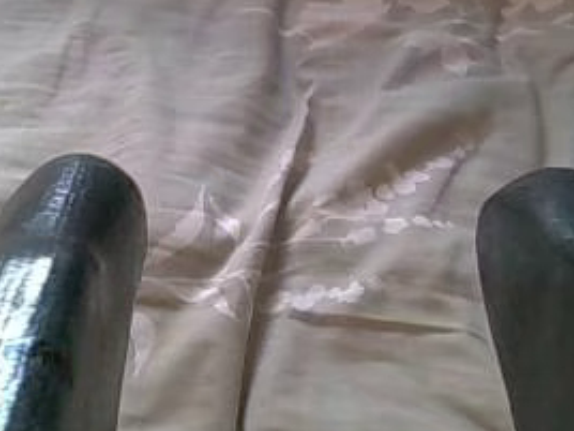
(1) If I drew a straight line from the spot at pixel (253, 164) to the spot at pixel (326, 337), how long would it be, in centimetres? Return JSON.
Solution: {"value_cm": 10.9}
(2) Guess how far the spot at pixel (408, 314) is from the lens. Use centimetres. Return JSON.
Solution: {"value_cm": 38.9}
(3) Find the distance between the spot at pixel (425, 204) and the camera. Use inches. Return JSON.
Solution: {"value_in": 17.0}
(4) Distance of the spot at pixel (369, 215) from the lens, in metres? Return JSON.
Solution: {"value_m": 0.427}
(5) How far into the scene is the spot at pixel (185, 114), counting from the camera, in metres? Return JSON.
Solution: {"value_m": 0.472}
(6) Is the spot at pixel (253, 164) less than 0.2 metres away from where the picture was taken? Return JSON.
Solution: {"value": false}
